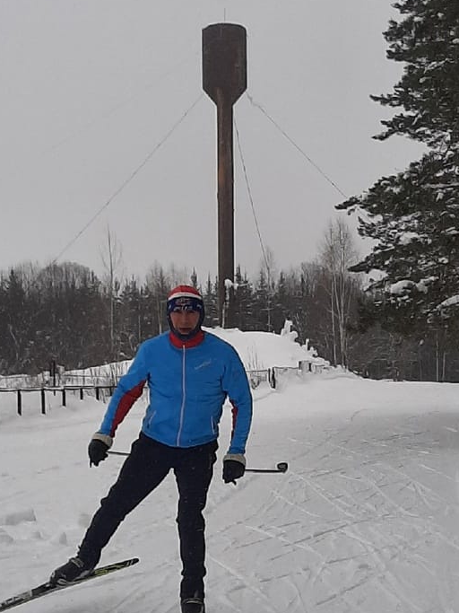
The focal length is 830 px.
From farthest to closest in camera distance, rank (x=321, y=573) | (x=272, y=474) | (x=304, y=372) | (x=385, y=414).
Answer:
1. (x=304, y=372)
2. (x=385, y=414)
3. (x=272, y=474)
4. (x=321, y=573)

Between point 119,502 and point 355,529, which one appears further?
point 355,529

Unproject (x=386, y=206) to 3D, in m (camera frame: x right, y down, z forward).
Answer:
(2.70, -1.70, 14.56)

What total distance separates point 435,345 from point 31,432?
348 inches

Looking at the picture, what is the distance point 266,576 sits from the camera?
5.80 meters

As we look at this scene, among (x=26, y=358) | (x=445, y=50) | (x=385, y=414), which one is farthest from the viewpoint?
(x=26, y=358)

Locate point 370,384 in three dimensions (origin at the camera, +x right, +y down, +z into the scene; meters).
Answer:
(6.30, 3.50, 37.15)

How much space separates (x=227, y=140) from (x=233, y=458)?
147 feet

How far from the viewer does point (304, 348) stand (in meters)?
49.6

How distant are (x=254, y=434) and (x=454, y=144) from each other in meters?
6.79

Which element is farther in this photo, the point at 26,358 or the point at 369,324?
the point at 26,358

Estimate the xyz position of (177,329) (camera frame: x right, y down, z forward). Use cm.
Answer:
(-30, 14, 480)

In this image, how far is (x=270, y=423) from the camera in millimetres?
20404

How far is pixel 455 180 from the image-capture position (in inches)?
569

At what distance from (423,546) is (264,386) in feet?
96.3

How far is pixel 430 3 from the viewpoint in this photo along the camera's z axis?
46.7 ft

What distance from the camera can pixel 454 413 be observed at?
22.2 meters

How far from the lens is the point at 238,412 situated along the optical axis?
5.03 m

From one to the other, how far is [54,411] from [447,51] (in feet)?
47.9

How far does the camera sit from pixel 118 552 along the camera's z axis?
646cm

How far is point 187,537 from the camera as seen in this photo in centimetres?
467

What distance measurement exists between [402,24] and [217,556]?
14.0 meters
